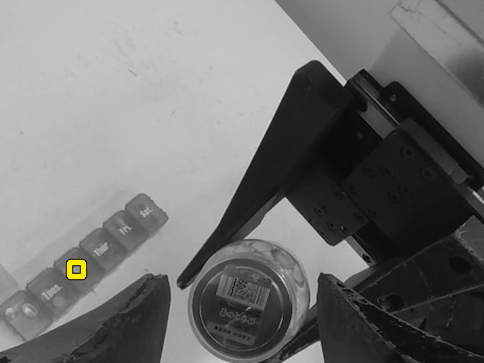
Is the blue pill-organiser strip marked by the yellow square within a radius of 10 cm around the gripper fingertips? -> no
